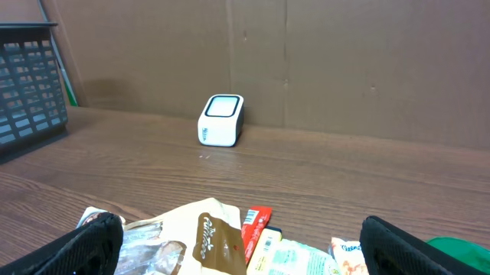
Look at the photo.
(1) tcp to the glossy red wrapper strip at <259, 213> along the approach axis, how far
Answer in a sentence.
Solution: Ignoring sideways offset, the glossy red wrapper strip is ahead of the fingertips along the gripper's pointing direction by 8.0 inches.
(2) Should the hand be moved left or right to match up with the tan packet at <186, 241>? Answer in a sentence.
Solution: In the photo, the tan packet at <186, 241> is found to the left of the gripper.
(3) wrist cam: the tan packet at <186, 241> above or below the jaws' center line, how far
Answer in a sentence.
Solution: In end-effector coordinates, the vertical delta from the gripper's pointing axis to the tan packet at <186, 241> is 5.7 inches down.
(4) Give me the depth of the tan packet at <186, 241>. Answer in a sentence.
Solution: The tan packet at <186, 241> has a depth from the camera of 10.6 inches.
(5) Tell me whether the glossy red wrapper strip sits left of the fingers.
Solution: No
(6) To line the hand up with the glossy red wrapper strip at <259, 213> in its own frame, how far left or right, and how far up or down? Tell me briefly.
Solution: Go 0.9 inches right and 6.8 inches down.
